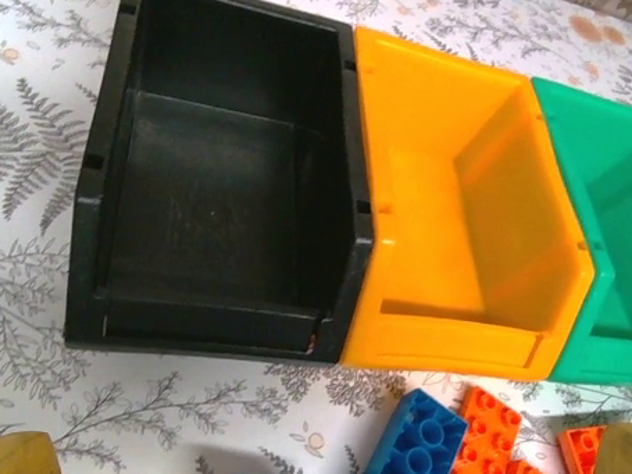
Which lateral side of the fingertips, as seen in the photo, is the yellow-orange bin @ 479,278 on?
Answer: Right
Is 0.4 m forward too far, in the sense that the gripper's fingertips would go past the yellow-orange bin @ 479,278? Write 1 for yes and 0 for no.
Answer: 1
